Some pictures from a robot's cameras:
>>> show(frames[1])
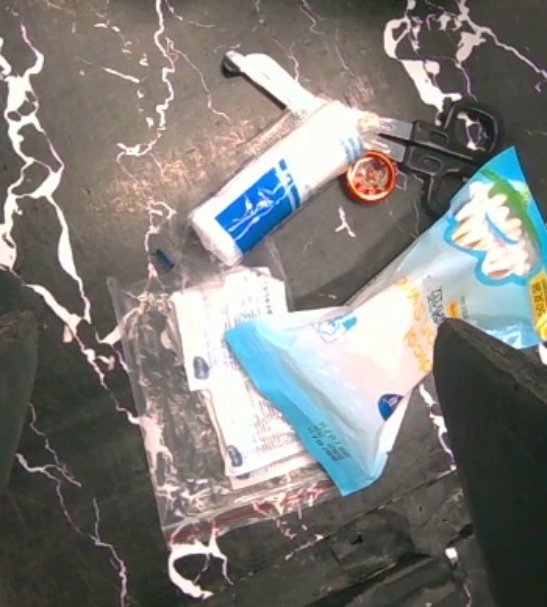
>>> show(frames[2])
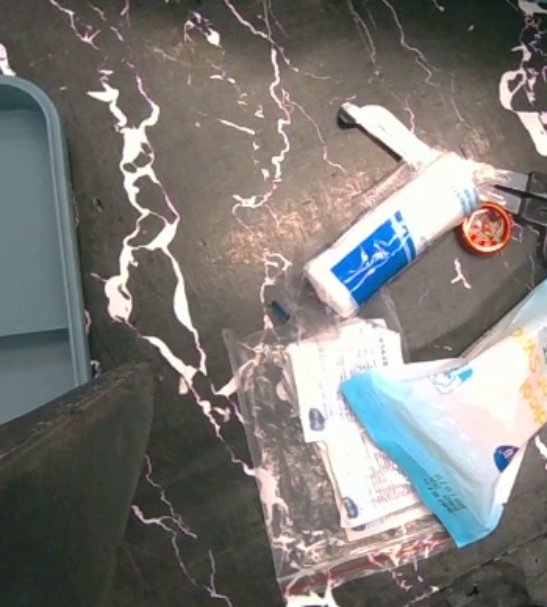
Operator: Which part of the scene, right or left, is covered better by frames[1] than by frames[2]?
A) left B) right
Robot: B)
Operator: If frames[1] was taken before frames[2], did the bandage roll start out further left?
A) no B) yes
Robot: B)
